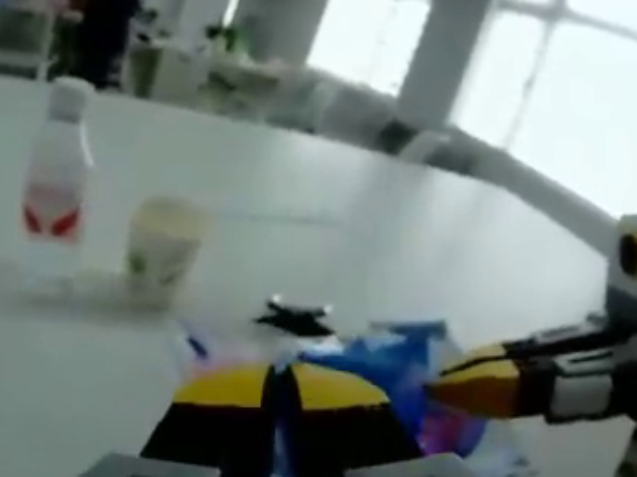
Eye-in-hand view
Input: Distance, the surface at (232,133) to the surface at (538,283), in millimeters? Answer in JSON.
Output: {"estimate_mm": 816}
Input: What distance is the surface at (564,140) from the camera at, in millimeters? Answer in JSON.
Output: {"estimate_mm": 2130}
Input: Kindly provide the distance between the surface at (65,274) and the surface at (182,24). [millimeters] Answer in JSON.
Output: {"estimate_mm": 5532}
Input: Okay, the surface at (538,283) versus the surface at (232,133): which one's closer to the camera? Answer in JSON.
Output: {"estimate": "surface at (538,283)"}
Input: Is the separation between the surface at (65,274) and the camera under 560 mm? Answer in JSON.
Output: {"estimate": true}
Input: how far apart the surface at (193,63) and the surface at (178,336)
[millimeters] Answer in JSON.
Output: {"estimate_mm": 2981}
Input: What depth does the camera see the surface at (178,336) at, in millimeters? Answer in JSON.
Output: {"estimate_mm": 302}
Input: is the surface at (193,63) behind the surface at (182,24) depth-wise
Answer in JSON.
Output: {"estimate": false}
